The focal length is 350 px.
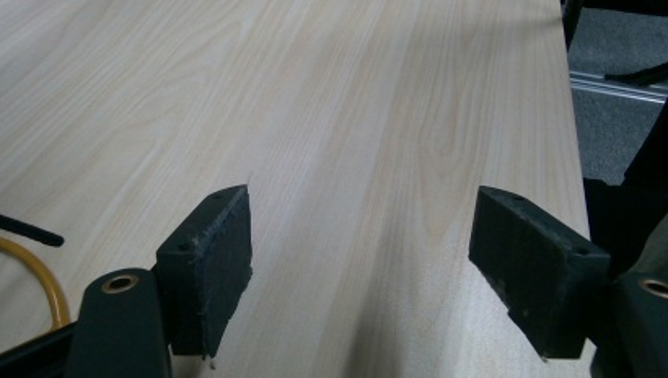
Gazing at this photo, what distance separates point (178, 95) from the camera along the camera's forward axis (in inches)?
8.86

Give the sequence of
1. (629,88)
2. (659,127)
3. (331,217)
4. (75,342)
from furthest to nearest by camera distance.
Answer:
(629,88)
(659,127)
(331,217)
(75,342)

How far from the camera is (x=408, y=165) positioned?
0.192 metres

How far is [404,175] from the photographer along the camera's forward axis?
189 millimetres

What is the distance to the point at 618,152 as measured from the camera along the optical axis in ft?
3.439

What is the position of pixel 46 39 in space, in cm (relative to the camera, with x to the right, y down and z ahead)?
(-21.6, -11.2, 26.1)

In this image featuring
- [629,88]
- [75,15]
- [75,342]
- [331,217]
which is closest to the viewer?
[75,342]

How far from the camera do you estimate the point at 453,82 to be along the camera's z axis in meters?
0.230

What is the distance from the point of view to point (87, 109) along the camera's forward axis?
21.9 centimetres

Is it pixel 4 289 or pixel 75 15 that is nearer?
pixel 4 289

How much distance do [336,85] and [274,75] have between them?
0.139ft

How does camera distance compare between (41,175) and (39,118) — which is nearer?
(41,175)

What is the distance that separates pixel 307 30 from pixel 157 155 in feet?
0.474

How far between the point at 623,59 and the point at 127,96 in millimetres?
1671

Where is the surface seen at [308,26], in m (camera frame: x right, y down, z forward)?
(-0.019, -0.123, 0.267)

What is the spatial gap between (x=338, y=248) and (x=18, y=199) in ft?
0.553

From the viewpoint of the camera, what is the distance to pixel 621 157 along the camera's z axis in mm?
1038

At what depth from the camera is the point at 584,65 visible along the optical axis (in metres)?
1.290

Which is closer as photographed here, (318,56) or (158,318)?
(158,318)

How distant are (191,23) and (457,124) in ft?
0.701

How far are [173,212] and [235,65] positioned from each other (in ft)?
0.383

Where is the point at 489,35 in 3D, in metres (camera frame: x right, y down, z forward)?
(0.114, -0.113, 0.259)

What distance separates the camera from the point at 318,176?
0.618 feet
